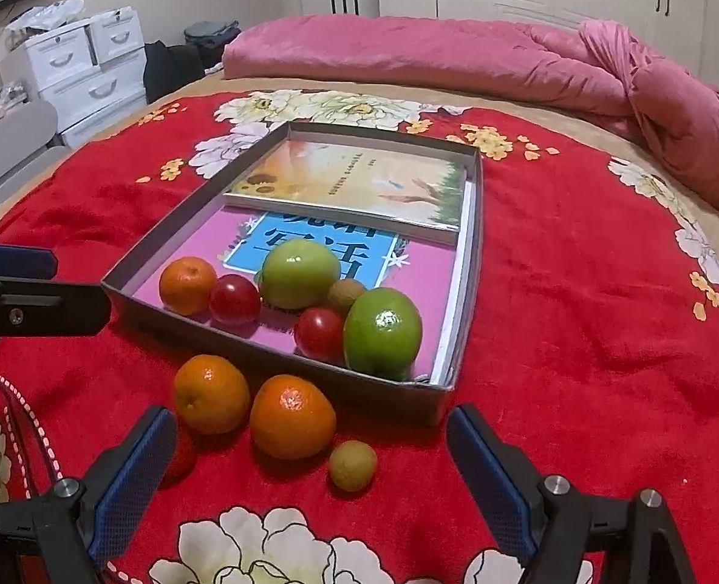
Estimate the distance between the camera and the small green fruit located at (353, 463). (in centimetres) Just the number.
15.3

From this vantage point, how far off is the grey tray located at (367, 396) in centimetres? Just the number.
17.4

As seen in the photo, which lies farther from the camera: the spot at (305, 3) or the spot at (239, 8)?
spot at (305, 3)

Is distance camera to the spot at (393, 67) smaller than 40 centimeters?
nope

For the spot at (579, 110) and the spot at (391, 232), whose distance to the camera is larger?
spot at (579, 110)

